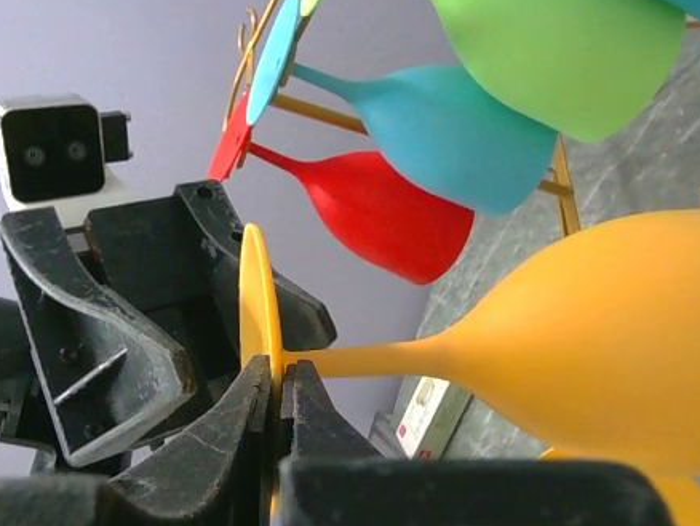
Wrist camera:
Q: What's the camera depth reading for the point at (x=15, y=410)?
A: 30.3 centimeters
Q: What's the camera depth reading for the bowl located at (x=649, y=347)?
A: 15.2 centimeters
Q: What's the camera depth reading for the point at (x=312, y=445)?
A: 8.8 centimeters
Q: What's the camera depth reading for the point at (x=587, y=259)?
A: 16.8 centimeters
